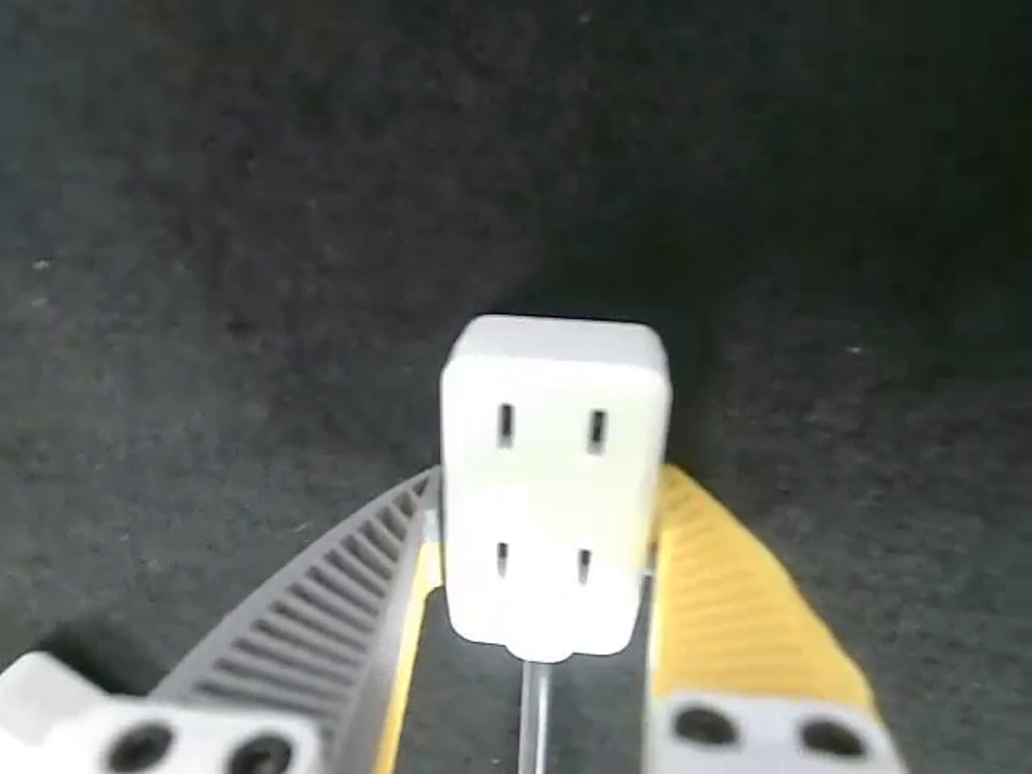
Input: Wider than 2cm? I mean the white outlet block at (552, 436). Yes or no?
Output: yes
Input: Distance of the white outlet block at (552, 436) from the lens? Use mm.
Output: 102mm
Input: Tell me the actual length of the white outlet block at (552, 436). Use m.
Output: 0.056m
